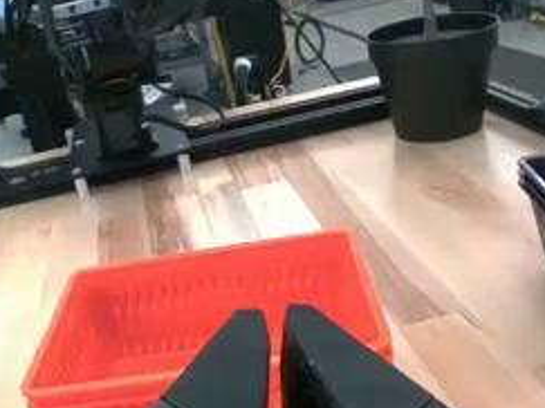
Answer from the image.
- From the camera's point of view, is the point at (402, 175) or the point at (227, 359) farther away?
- the point at (402, 175)
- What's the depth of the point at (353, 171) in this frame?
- 711 millimetres
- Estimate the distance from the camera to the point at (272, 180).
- 730 millimetres
